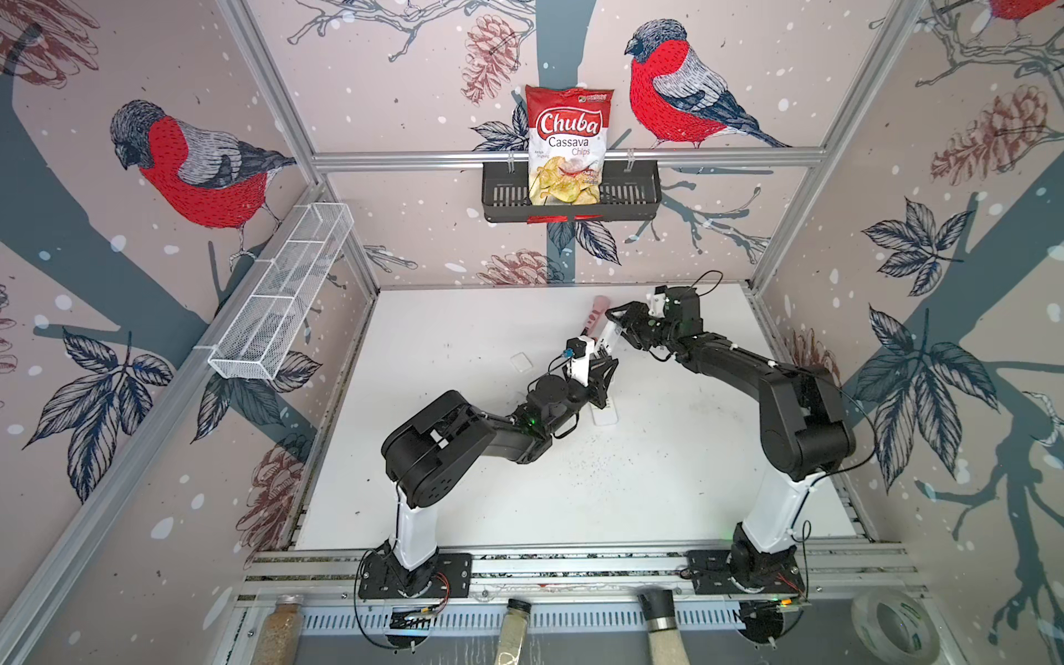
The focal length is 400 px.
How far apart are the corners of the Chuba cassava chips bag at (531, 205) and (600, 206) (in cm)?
15.8
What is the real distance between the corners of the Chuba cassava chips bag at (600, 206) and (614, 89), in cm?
23.7
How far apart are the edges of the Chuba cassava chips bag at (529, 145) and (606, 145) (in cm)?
16.5
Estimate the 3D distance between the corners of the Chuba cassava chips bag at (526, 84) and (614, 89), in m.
0.186
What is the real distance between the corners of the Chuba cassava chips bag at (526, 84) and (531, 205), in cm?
24.0
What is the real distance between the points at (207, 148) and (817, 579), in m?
1.330
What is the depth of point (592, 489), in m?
0.856
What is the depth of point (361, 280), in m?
1.214
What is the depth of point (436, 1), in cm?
75.4
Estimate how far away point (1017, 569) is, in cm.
58.9
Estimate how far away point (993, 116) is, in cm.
59.3
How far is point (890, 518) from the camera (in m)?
0.811
